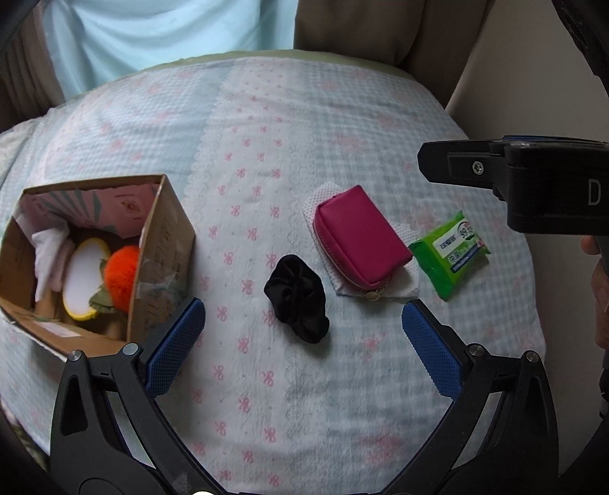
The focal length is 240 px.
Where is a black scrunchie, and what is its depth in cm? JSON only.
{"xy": [295, 289], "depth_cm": 19.6}
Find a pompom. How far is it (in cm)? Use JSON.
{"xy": [119, 272], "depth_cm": 16.7}
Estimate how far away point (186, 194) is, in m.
0.283
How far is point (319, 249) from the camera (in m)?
0.256
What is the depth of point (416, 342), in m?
0.094
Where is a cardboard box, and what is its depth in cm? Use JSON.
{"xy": [168, 236], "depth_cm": 18.2}
